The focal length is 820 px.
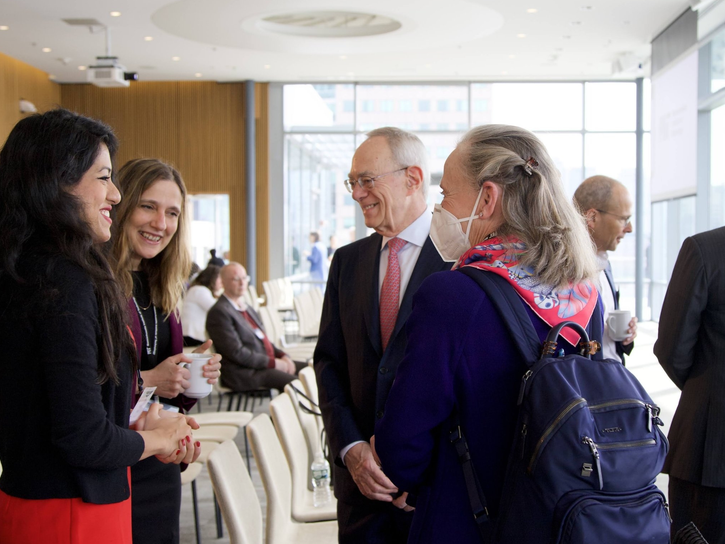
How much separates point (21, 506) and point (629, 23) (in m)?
11.9

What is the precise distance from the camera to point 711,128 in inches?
462

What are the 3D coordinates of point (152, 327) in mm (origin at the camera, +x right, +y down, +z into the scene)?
(-606, 162, 2417)

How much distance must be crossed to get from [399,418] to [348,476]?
2.64 ft

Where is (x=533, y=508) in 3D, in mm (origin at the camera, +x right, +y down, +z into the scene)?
(277, 384, 1305)

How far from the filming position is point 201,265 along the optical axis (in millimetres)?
17730

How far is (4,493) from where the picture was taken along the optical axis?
5.53 ft

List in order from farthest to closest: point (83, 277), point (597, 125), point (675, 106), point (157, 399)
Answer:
point (597, 125) > point (675, 106) > point (157, 399) > point (83, 277)

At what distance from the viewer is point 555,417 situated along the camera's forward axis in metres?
1.28

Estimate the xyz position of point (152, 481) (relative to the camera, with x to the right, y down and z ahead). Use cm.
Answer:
(-58, 58, 231)

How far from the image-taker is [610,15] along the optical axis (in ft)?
37.4

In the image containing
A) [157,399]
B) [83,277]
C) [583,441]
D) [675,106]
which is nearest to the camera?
[583,441]

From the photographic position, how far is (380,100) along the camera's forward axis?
54.3 ft

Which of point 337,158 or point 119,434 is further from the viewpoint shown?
point 337,158

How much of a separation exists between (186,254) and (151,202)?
228 millimetres

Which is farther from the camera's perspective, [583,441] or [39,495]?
[39,495]

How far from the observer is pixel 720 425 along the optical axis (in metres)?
2.41

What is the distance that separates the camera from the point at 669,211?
13.5 meters

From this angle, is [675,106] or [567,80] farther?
[567,80]

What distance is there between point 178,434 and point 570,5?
10348mm

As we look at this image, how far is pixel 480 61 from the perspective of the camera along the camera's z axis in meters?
14.5

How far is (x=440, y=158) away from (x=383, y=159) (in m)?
14.8

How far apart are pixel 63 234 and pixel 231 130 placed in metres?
15.7
